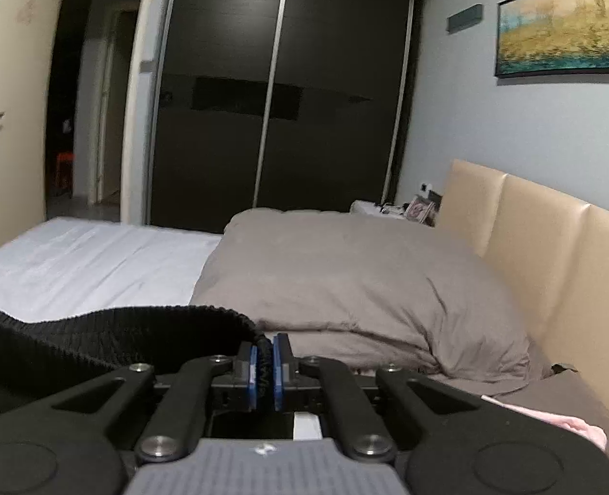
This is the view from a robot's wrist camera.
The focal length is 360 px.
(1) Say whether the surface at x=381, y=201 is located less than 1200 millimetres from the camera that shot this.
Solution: no
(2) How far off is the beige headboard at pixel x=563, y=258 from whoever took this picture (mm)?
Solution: The beige headboard at pixel x=563, y=258 has a depth from the camera of 895 millimetres.
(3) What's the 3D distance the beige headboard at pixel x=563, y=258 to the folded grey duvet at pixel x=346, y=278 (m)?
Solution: The actual distance between the beige headboard at pixel x=563, y=258 and the folded grey duvet at pixel x=346, y=278 is close to 0.702 metres.
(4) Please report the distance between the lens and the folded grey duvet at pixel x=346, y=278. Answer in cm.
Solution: The z-distance from the camera to the folded grey duvet at pixel x=346, y=278 is 83.2 centimetres.
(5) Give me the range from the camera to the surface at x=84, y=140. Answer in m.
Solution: The distance between the lens and the surface at x=84, y=140 is 3.070 metres.
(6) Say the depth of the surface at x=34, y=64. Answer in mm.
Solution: The surface at x=34, y=64 is at a depth of 1713 millimetres.
